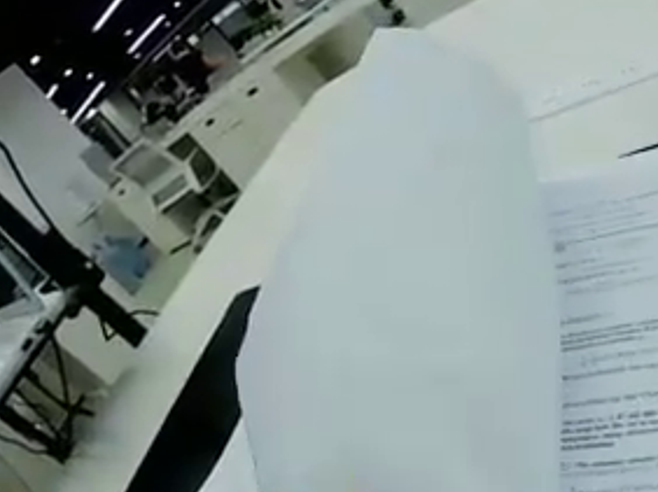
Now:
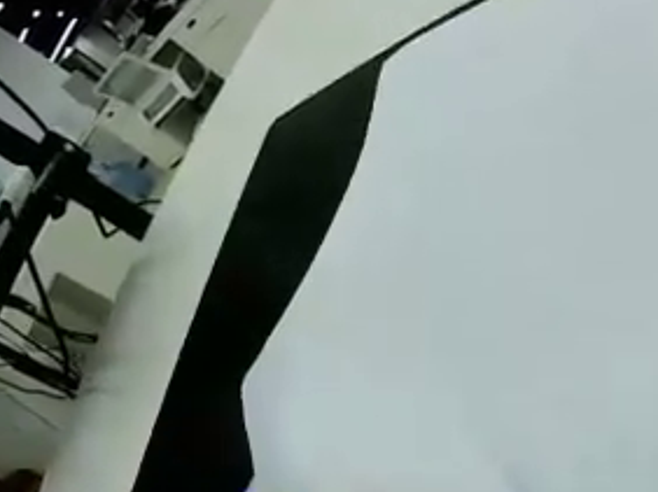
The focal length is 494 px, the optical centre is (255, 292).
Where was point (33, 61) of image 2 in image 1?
[56, 125]
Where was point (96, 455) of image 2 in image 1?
out of view
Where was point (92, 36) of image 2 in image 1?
[116, 102]
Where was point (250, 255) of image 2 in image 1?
[202, 391]
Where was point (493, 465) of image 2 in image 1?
out of view
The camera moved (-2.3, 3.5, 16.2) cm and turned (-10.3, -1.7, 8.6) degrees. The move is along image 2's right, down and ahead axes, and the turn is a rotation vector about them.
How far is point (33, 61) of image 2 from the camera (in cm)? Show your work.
In image 1: (56, 125)
Lens distortion: too large to triangulate
Estimated depth ≈ 394.6 cm
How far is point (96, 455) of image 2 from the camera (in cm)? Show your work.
In image 1: out of view, so can't triangulate
Estimated depth ≈ 29.9 cm
